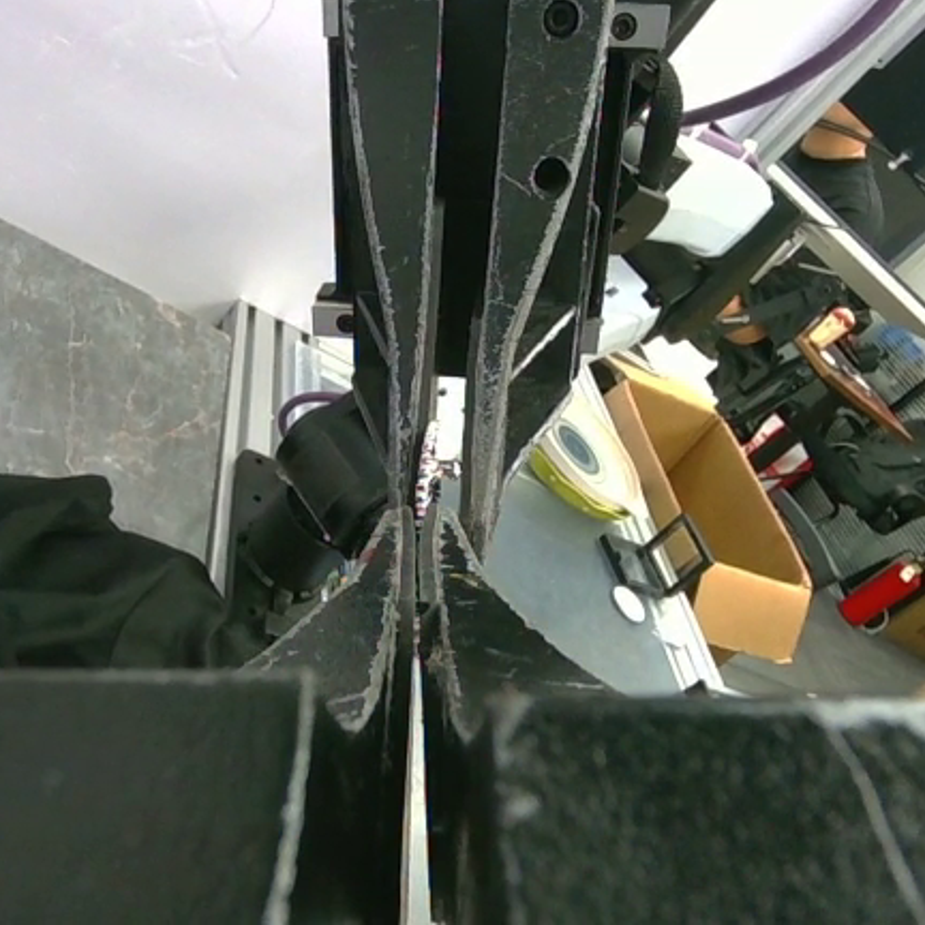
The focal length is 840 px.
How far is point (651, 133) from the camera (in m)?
0.331
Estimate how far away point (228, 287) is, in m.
0.785
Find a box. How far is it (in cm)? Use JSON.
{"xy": [750, 602], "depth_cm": 100.2}
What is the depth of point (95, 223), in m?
0.716
